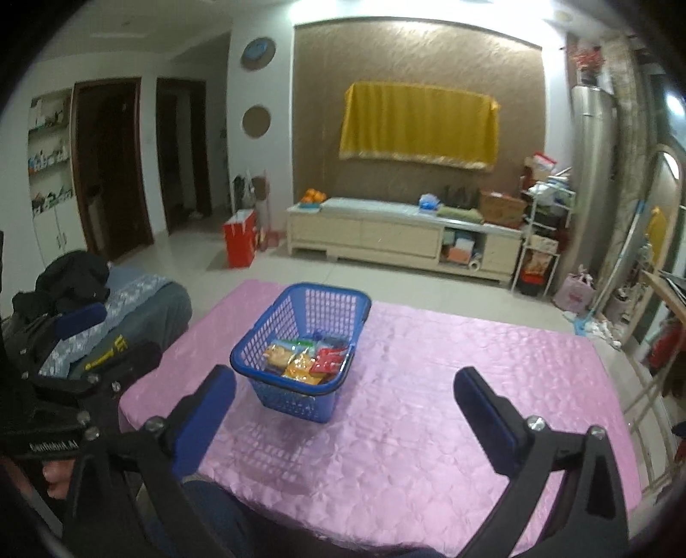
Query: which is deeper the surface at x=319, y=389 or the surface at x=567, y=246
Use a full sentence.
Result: Given the surface at x=319, y=389 and the surface at x=567, y=246, the farther one from the lens is the surface at x=567, y=246.
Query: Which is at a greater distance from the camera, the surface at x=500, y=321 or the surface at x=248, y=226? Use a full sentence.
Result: Ranking the surface at x=500, y=321 and the surface at x=248, y=226 by depth, the farther comes out as the surface at x=248, y=226.
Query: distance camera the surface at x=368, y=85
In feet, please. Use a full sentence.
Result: From the look of it, the surface at x=368, y=85 is 4.7 feet from the camera.
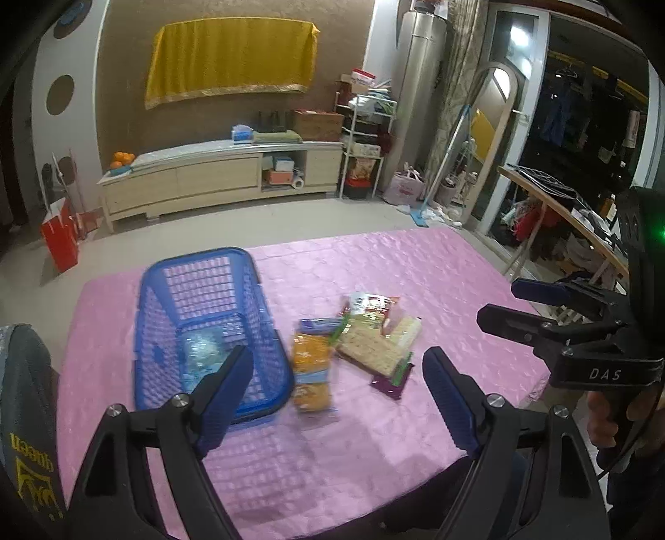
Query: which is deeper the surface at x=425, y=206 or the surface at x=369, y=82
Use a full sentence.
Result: Given the surface at x=425, y=206 and the surface at x=369, y=82, the farther one from the lens is the surface at x=425, y=206.
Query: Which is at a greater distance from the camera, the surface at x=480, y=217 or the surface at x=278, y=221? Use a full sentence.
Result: Ranking the surface at x=480, y=217 and the surface at x=278, y=221 by depth, the farther comes out as the surface at x=480, y=217.
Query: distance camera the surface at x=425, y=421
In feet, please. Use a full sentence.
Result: From the look of it, the surface at x=425, y=421 is 1.1 feet from the camera.
